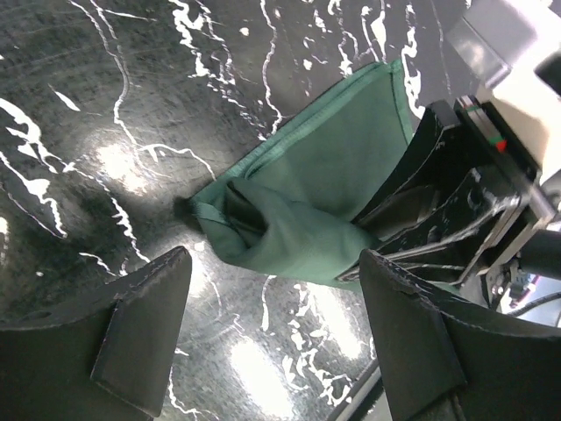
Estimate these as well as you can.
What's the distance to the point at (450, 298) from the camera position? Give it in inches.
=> 3.7 inches
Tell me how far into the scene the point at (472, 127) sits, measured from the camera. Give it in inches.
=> 6.6 inches
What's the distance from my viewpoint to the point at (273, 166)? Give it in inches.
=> 8.6 inches
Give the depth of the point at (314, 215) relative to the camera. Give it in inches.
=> 8.0 inches
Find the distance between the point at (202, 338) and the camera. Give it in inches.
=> 8.1 inches
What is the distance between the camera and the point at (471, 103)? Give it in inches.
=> 7.0 inches
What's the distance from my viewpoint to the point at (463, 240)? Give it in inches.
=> 7.5 inches
